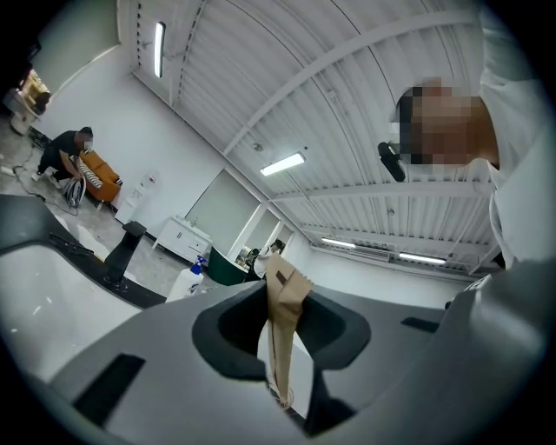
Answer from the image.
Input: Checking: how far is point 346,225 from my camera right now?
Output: about 11.9 feet
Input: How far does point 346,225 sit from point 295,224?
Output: about 6.0 feet
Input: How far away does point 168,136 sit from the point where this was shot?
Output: about 7.6 feet
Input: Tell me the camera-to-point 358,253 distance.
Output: about 13.3 feet
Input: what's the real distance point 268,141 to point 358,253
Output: about 14.3 feet
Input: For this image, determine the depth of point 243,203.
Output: about 13.0 feet
